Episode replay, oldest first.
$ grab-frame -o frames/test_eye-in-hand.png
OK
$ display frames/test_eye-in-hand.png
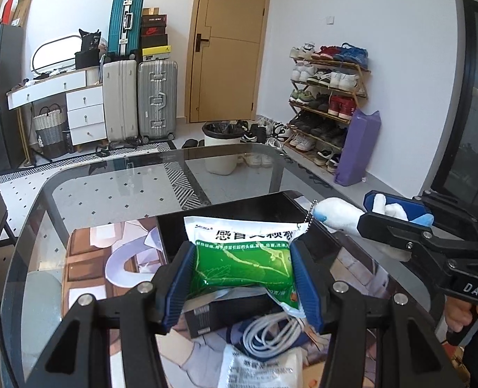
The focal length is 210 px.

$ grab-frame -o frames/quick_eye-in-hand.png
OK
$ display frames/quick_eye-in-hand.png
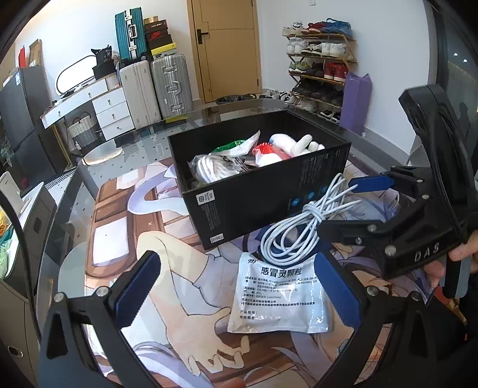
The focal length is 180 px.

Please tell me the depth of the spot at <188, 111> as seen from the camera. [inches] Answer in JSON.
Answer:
{"answer_in": 67.2}
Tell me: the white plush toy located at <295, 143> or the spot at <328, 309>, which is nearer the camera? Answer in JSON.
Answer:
{"answer": "spot at <328, 309>"}
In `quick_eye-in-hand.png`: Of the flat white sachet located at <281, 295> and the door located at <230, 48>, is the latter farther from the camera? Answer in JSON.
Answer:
{"answer": true}
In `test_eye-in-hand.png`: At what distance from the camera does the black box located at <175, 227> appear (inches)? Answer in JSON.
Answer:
{"answer_in": 9.4}
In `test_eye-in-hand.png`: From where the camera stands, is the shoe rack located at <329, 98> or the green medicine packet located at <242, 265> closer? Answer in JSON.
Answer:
{"answer": "green medicine packet"}
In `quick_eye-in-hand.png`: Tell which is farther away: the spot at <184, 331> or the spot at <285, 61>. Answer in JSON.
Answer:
{"answer": "spot at <285, 61>"}
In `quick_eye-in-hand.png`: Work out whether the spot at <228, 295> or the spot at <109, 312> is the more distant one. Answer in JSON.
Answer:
{"answer": "spot at <228, 295>"}
